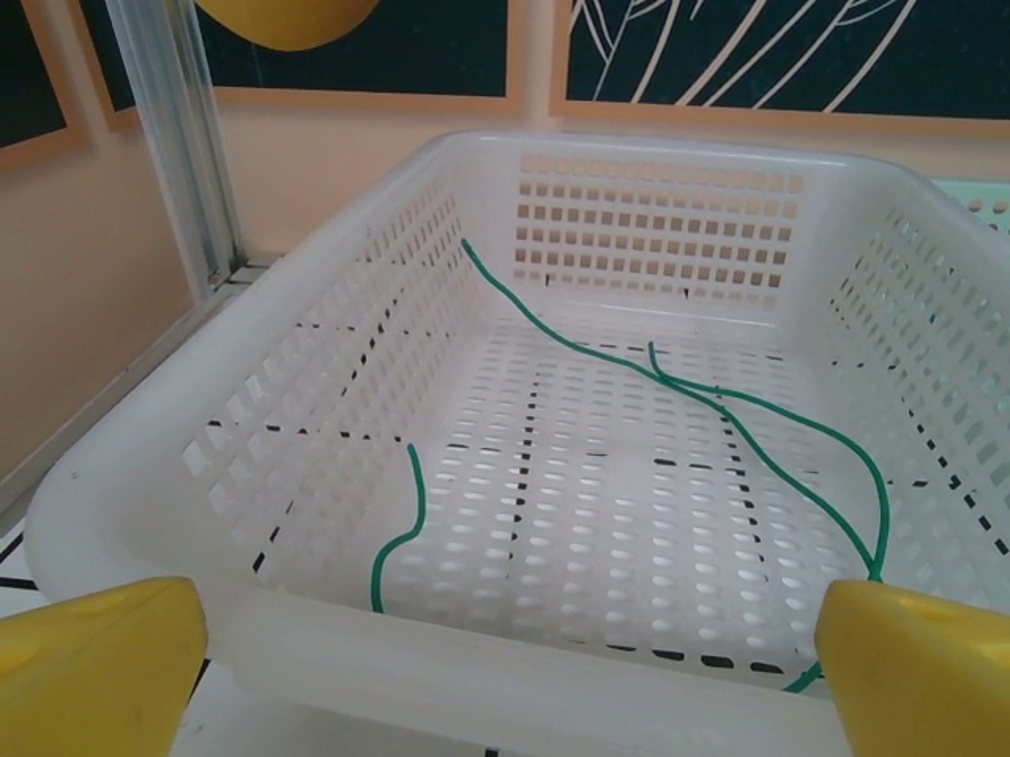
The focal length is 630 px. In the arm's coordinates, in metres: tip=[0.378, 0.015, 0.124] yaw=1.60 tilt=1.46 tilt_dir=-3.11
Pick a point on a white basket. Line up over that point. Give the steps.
White basket: at (608, 527)
Going straight down, the gripper lands at: (507, 685)
Error right in the picture: about 0.044 m
Error up in the picture: about 0.123 m
Picture right, in the arm's axes = (cos(yaw), sin(yaw)) = (cos(1.60), sin(1.60)) = (-0.029, 1.000)
Picture up, in the arm's axes = (-sin(yaw), cos(yaw)) = (-1.000, -0.029)
Move = error right * picture right + error up * picture up = 0.044 * (-0.029, 1.000) + 0.123 * (-1.000, -0.029) = (-0.124, 0.040) m
Goal = tip + move = (0.378, 0.015) + (-0.124, 0.040) = (0.254, 0.055) m
Length of the move = sqrt((-0.124)^2 + 0.040^2) = 0.130 m
Lined up before the move (within 0.02 m)? 0.130 >= 0.02, so no
